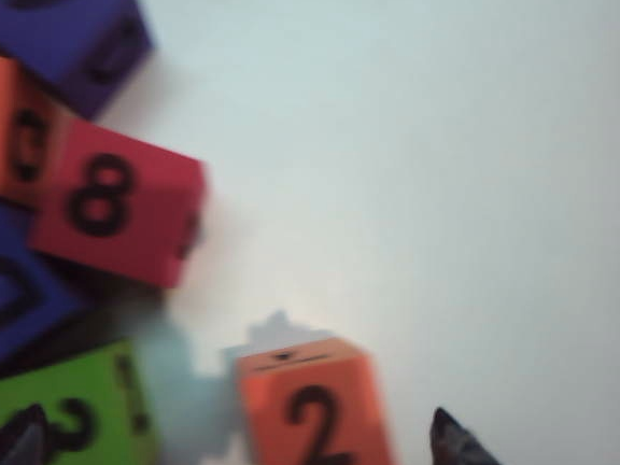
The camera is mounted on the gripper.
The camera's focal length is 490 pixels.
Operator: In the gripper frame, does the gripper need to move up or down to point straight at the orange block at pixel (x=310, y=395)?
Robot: Go down.
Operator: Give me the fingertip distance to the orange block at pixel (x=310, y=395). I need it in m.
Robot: 0.083 meters, roughly.
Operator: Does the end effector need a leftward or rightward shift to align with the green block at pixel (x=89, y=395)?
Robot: Confirmed: left.
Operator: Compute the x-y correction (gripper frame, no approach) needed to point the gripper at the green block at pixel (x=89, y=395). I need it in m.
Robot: It's 0.057 meters left and 0.051 meters down.
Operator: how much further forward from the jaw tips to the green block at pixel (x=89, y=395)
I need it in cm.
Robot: 5.4 centimeters in the pointing direction.
